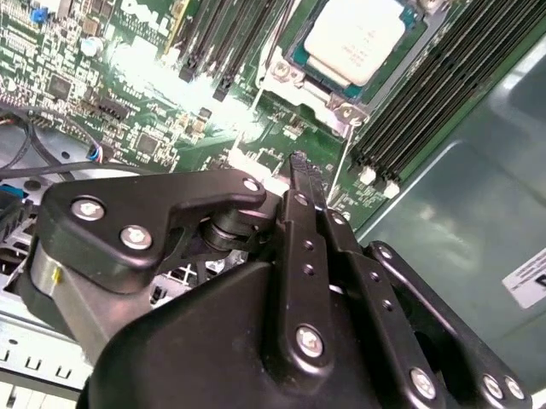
straight-line distance the cpu at pixel (355, 38) to the green motherboard at pixel (128, 102) - 0.137m
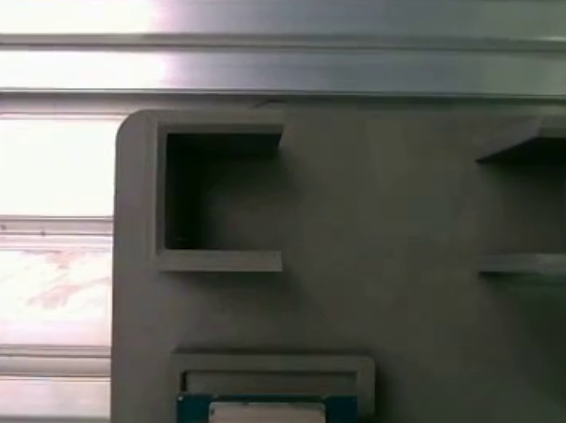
straight-line distance the grey fixture tray at pixel (435, 362) to the spot at (230, 310) - 0.063m
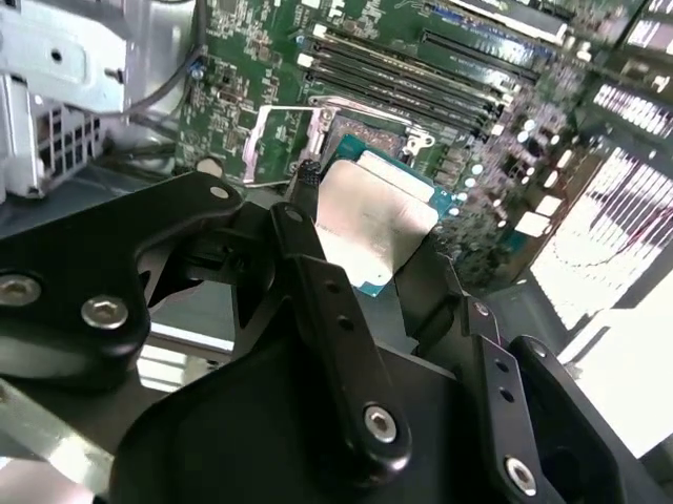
straight-line distance the spot at (424, 350) to the cpu at pixel (372, 225) - 0.047m
